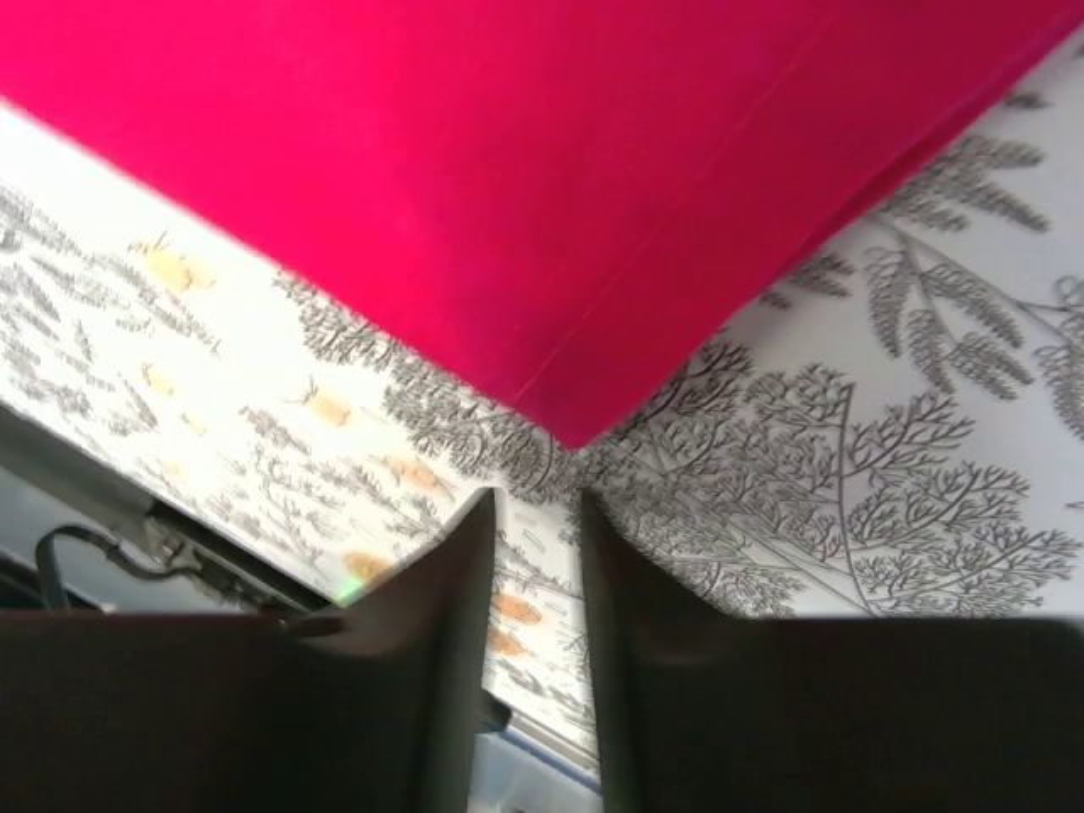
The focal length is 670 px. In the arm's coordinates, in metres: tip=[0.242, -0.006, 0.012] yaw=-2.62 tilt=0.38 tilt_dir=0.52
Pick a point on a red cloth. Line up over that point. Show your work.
Red cloth: at (551, 187)
Where the gripper would land: (544, 482)
Gap right in the image ≈ 0.003 m
Gap up in the image ≈ 0.078 m
Image right, in the arm's axes = (cos(yaw), sin(yaw)) = (cos(-2.62), sin(-2.62)) = (-0.867, -0.498)
Image up, in the arm's axes = (-sin(yaw), cos(yaw)) = (0.498, -0.867)
Move = gap right × image right + gap up × image up = 0.003 × (-0.867, -0.498) + 0.078 × (0.498, -0.867) = (0.036, -0.069) m
Target = tip + move = (0.242, -0.006) + (0.036, -0.069) = (0.278, -0.075) m
Length of the move = √(0.036² + (-0.069)²) = 0.078 m
Already lined up (within 0.02 m)? 0.078 ≥ 0.02, so no
